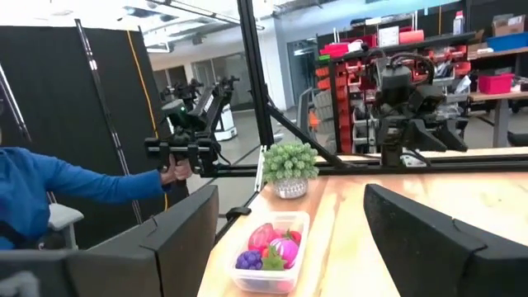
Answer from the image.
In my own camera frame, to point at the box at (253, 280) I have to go down.
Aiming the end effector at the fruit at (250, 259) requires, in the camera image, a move down.
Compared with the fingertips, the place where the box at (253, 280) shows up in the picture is lower.
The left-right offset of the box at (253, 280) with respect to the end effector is 28 mm to the left.
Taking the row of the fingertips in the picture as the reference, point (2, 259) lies below it.
